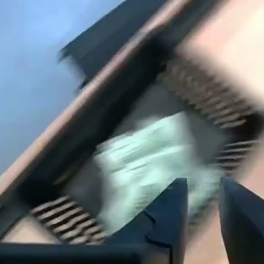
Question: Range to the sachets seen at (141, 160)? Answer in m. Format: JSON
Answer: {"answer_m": 0.202}

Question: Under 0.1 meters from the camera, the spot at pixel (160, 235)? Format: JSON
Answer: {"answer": true}

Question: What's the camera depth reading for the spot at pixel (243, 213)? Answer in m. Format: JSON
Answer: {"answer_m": 0.070}

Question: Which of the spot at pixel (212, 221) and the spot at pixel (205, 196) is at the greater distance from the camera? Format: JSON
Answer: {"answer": "spot at pixel (212, 221)"}

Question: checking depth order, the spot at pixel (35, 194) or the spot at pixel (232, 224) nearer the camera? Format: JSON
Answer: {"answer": "spot at pixel (232, 224)"}

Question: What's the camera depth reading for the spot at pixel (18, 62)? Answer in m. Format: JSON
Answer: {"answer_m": 0.977}

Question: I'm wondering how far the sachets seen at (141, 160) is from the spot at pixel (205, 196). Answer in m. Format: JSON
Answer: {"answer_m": 0.053}

